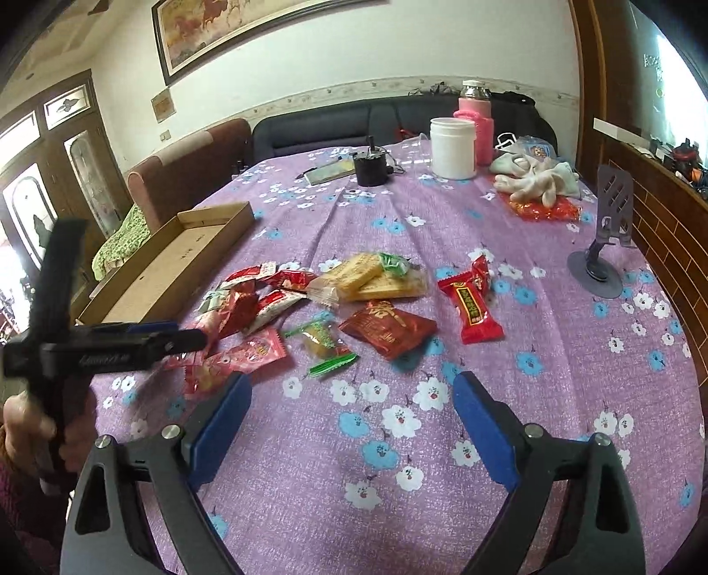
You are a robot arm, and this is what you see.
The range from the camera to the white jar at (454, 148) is 39.2 centimetres.
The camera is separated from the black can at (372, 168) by 43.4 centimetres.
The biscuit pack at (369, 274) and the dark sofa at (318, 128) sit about 151.5 centimetres from each other.
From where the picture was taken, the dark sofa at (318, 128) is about 138.5 centimetres away.
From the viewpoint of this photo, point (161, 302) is 25.5 centimetres away.
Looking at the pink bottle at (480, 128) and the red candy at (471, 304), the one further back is the pink bottle.
